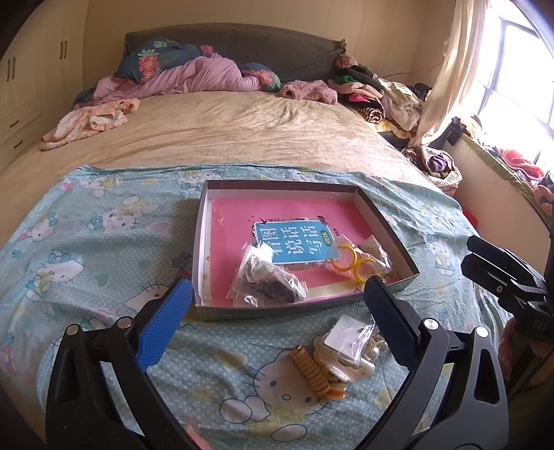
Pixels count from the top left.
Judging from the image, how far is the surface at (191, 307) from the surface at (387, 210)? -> Close to 430 mm.
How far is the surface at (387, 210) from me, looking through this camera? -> Roughly 436 mm.
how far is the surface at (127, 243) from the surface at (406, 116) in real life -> Roughly 1917 mm.
